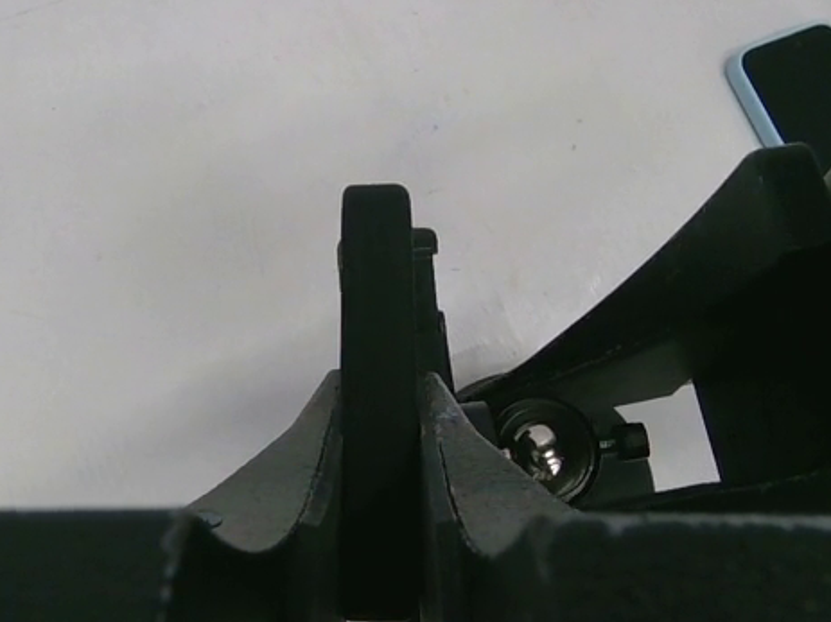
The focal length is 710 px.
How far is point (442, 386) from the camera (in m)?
0.13
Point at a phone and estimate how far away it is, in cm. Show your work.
Location: (377, 276)
Endpoints: (380, 185), (380, 619)
Span in pixels = 619 - 185 = 434 px
Real span ≈ 7.0 cm
Depth = focal length × real span / span in pixels = 710 × 7.0 / 434 = 11.5 cm
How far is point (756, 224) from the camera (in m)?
0.12
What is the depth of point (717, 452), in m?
0.19
